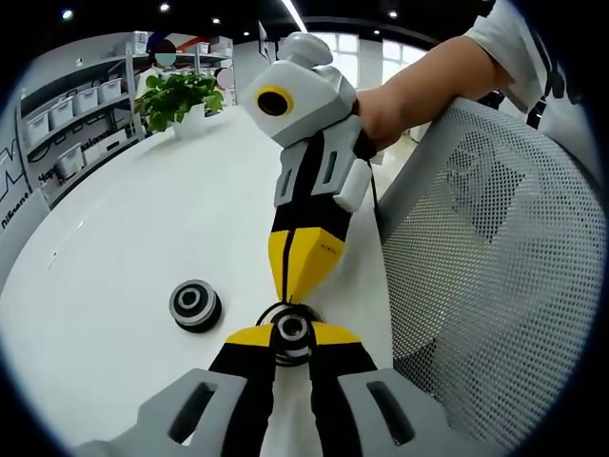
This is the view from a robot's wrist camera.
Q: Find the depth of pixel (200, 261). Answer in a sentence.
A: Its depth is about 18.6 cm.
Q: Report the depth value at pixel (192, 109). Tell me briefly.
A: 56.6 cm from the camera.
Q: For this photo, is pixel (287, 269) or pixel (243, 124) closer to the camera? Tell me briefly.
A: Pixel (287, 269), by the look of it.
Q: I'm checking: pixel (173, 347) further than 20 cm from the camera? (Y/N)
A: N
